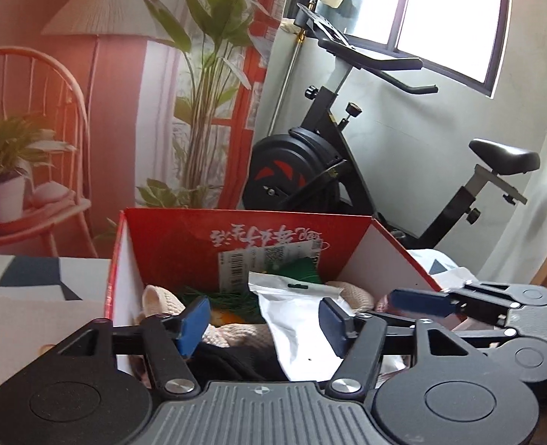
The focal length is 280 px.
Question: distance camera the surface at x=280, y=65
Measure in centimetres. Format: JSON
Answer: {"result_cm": 118.9}

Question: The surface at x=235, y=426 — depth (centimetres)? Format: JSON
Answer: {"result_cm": 4.6}

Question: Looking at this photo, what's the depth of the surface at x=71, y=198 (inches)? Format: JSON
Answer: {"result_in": 19.3}

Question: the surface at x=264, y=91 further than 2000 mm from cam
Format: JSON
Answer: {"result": false}

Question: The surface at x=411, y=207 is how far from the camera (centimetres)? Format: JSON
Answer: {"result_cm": 107.7}

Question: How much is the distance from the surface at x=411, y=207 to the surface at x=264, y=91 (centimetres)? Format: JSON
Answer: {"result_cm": 82.1}

